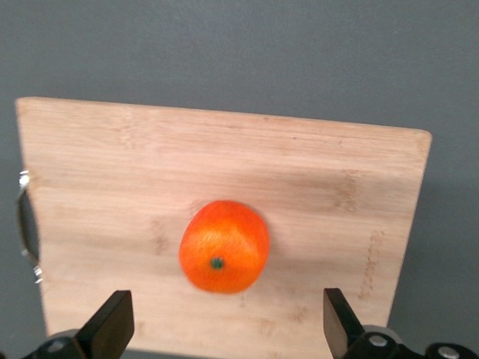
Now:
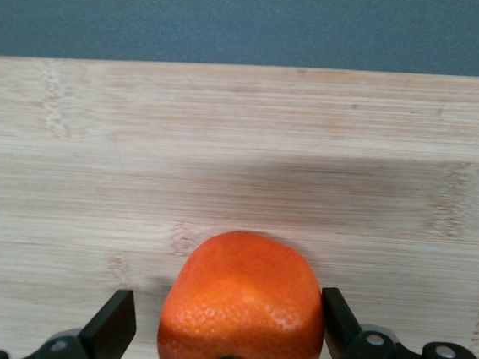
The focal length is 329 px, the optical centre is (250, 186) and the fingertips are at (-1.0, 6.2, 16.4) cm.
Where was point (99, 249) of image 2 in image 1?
[146, 215]
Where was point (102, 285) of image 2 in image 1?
[146, 237]
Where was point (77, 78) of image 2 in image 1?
[141, 117]
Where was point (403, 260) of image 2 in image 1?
[323, 225]
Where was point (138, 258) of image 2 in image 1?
[170, 220]
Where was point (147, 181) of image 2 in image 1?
[177, 175]
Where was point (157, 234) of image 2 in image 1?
[182, 206]
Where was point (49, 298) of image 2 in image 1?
[112, 245]
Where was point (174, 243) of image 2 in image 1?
[191, 212]
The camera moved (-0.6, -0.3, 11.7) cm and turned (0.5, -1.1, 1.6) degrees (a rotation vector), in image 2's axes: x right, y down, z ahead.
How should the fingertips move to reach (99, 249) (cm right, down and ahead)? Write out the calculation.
In image 1: (146, 215)
Lens distortion: small
Without the rotation = (146, 215) rotated by (-0.5, 1.1, -1.6) degrees = (154, 221)
Parallax in x = 154 - 99 = 55 px
Pixels from centre = 154 - 250 = -96 px
Depth = (focal length * move right - pixels from centre * move ahead) / parallax = (329 * (-0.6) - (-96) * 11.7) / 55 = (-197.4 - (-1123.2)) / 55 = 925.8 / 55 = 16.8 cm
Right of the camera = (x - centre x) * depth / focal length = (99 - 250) * 16.8 / 329 = -7.7 cm
Down from the camera = (y - centre y) * depth / focal length = (249 - 186) * 16.8 / 329 = 3.2 cm
From the fingertips = (right, down, depth) - fingertips = (-7.7, 3.2, 16.8) - (-1.0, 6.2, 16.4) = (-6.7, -3.0, 0.4) cm
Between the fingers? no
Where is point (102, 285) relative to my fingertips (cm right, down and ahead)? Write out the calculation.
In image 1: (146, 237)
Lens distortion: small
Without the rotation = (146, 237) rotated by (-0.5, 1.1, -1.6) degrees = (154, 242)
Parallax in x = 154 - 102 = 52 px
Pixels from centre = 154 - 250 = -96 px
Depth = (focal length * move right - pixels from centre * move ahead) / parallax = (329 * (-0.6) - (-96) * 11.7) / 52 = (-197.4 - (-1123.2)) / 52 = 925.8 / 52 = 17.8 cm
Right of the camera = (x - centre x) * depth / focal length = (102 - 250) * 17.8 / 329 = -8.0 cm
Down from the camera = (y - centre y) * depth / focal length = (285 - 186) * 17.8 / 329 = 5.4 cm
From the fingertips = (right, down, depth) - fingertips = (-8.0, 5.4, 17.8) - (-1.0, 6.2, 16.4) = (-7.0, -0.8, 1.4) cm
Between the fingers? no
